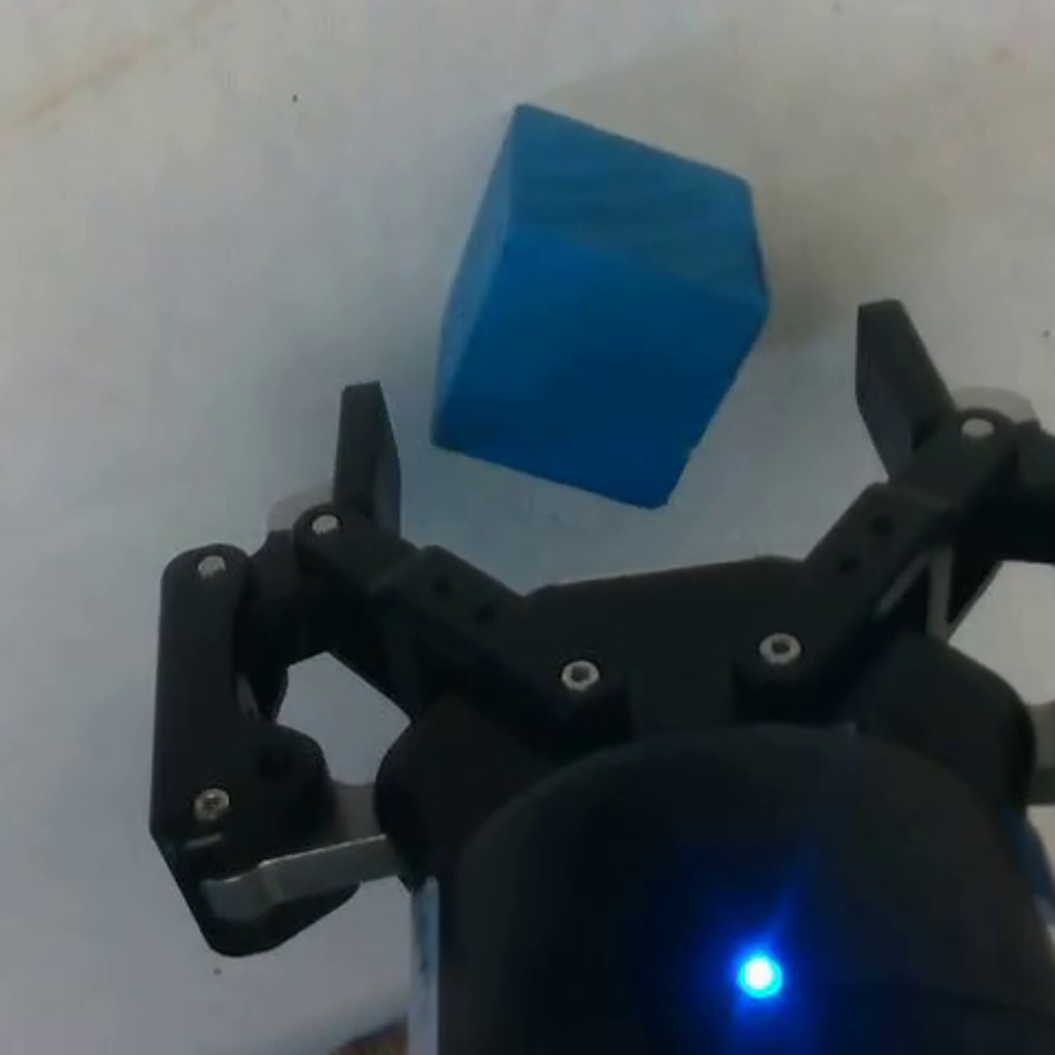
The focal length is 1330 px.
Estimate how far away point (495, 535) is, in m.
0.34
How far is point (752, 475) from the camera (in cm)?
31.7
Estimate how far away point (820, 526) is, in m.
0.33
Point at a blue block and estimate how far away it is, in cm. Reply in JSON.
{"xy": [603, 304], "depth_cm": 23.2}
